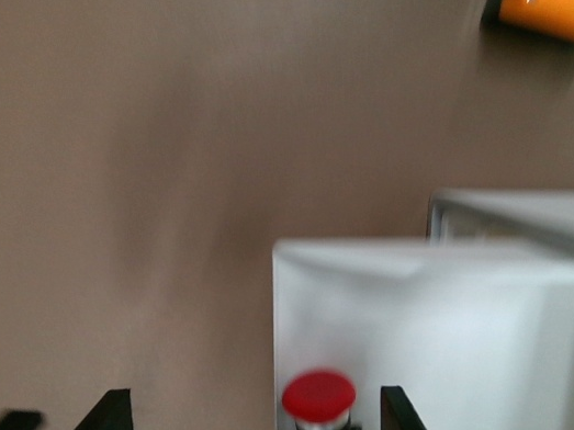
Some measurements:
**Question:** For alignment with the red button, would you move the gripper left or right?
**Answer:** right

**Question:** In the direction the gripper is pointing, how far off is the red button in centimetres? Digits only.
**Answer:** 5.6

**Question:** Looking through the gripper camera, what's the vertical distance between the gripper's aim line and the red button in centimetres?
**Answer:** down: 3.0

